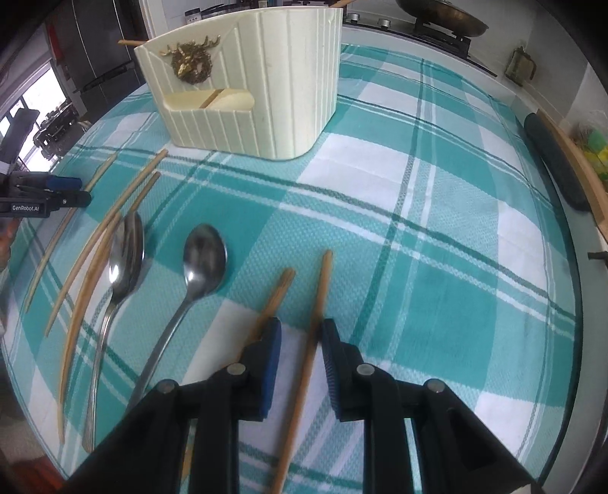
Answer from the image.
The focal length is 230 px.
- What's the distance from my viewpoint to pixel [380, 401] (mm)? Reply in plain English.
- 61mm, roughly.
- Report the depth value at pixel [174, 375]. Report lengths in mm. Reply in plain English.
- I'd say 113mm.
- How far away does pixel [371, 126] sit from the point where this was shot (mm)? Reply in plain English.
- Looks like 202mm.
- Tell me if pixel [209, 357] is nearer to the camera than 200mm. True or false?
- true
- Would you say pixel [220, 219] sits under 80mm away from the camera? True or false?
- false
